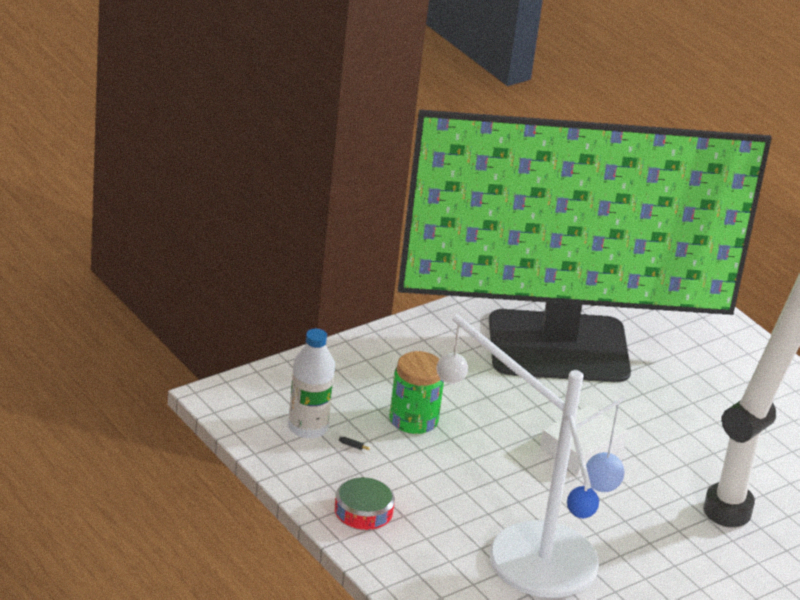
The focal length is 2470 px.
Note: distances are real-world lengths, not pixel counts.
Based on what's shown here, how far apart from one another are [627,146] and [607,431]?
42.9 centimetres

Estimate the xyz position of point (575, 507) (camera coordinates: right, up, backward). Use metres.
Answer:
(0.227, -0.268, -3.187)

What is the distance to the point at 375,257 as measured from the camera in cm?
473.0

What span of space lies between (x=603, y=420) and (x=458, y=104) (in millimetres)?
2632

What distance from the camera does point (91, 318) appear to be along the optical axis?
5.360 m

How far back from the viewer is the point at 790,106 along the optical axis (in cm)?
641.6

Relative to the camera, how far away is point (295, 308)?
4788 millimetres

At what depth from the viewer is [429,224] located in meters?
3.779

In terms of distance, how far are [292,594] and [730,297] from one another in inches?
48.74

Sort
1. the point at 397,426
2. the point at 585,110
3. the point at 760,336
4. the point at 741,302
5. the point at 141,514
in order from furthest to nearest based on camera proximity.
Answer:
the point at 585,110 > the point at 741,302 > the point at 141,514 > the point at 760,336 > the point at 397,426

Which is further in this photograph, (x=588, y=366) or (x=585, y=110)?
(x=585, y=110)

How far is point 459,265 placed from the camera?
3.824 m

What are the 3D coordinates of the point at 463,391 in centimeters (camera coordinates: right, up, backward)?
(9.8, -14.1, -380.6)

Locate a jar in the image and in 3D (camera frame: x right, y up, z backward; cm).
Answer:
(416, 393), at (2.4, -13.9, -365.6)

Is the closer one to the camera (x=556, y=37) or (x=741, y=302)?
(x=741, y=302)

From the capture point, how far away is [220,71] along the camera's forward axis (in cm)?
477.4

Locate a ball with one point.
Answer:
[605, 472]

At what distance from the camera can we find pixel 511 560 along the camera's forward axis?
3.472 m

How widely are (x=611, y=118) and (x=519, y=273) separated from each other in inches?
98.48
